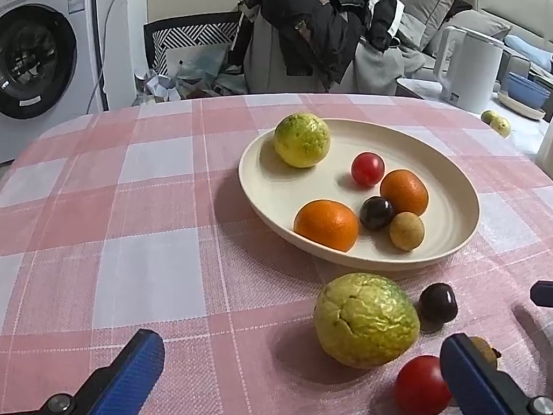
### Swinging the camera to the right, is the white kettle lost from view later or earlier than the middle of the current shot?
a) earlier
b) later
b

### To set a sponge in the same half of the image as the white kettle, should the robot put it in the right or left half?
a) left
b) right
b

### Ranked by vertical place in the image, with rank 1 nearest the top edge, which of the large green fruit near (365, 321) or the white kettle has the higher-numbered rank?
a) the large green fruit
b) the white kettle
a

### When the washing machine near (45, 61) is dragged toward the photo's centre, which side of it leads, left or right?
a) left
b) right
b

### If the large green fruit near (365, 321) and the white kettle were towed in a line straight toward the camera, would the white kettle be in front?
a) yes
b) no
b

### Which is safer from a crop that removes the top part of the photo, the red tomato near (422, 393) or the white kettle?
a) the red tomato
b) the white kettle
a

